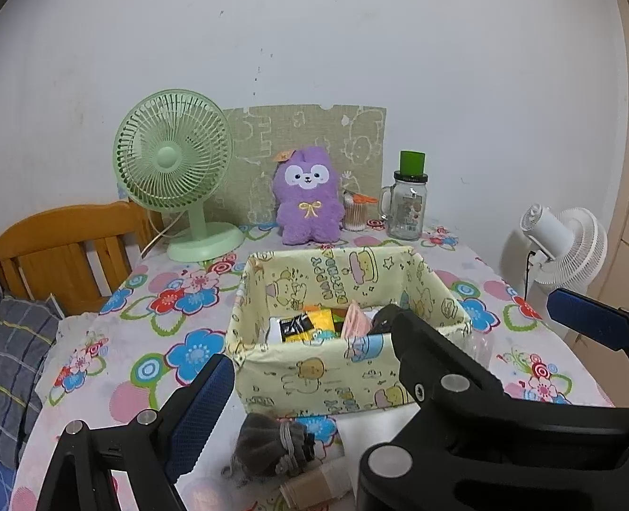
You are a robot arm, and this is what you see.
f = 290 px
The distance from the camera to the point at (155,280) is 47.2 cm.
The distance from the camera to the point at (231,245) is 57.8 cm.
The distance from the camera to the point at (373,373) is 21.1 cm.
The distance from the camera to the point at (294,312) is 35.1 cm.
